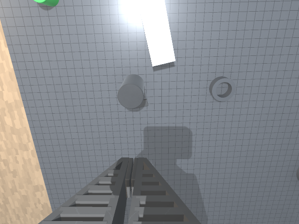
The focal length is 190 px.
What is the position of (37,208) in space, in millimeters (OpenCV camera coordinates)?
(-787, 677, 1369)

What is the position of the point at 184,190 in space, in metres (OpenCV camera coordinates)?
(0.091, 0.203, 0.502)

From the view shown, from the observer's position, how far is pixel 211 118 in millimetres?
429

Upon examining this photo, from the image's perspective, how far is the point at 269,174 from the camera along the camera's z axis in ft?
1.60

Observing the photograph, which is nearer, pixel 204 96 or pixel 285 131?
pixel 204 96

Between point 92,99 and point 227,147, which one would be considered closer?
point 92,99

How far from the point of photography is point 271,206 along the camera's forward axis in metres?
0.53

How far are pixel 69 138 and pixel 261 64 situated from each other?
0.44 m

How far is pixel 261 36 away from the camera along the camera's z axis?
368mm

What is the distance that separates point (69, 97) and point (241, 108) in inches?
14.51

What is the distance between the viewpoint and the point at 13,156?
47.71 inches

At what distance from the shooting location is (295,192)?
1.674 feet

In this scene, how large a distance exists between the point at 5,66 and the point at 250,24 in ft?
3.77

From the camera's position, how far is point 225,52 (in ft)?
1.24

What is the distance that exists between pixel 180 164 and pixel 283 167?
258 mm

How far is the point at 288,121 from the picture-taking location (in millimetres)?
435

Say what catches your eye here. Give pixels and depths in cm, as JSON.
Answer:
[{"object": "block", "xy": [157, 29], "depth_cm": 30.7}, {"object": "cylinder", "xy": [131, 92], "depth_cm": 31.7}]

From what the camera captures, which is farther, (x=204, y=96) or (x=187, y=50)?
(x=204, y=96)
